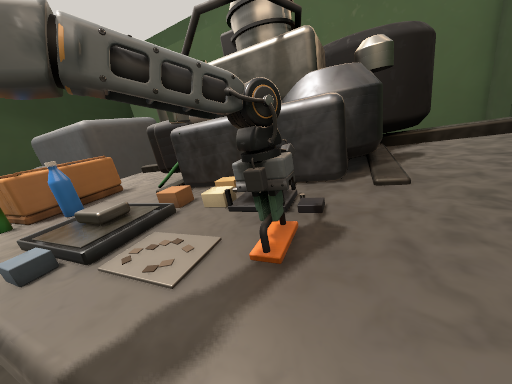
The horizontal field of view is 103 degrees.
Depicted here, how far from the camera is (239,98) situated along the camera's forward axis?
27.5cm

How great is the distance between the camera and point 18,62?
0.553 feet

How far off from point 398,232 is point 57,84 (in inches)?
20.23

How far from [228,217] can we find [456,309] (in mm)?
462

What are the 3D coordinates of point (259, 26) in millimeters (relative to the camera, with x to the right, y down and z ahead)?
(12, -590, 731)

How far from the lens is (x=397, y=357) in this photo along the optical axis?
192mm

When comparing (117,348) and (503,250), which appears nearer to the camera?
(117,348)

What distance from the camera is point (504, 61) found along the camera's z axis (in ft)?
4.014

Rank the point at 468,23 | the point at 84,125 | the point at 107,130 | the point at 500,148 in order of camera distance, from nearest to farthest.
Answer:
the point at 500,148
the point at 468,23
the point at 84,125
the point at 107,130

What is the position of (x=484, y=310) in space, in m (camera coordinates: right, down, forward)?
(0.242, 0.126, 0.217)

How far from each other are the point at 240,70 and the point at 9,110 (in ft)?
10.208

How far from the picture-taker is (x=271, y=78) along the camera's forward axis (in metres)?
0.735

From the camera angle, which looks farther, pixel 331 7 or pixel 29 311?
pixel 331 7

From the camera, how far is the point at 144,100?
26.9cm

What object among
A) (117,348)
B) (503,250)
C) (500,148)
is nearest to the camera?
(117,348)

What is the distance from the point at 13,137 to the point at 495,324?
370.1 cm

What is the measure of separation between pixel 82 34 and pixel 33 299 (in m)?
0.469

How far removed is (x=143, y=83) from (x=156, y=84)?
13 mm

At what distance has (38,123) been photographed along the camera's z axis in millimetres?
2487

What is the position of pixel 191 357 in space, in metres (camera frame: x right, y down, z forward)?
(-0.072, 0.183, 0.227)

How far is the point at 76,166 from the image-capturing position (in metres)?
1.027

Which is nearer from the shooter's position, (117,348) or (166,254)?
(117,348)

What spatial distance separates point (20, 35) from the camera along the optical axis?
166 millimetres
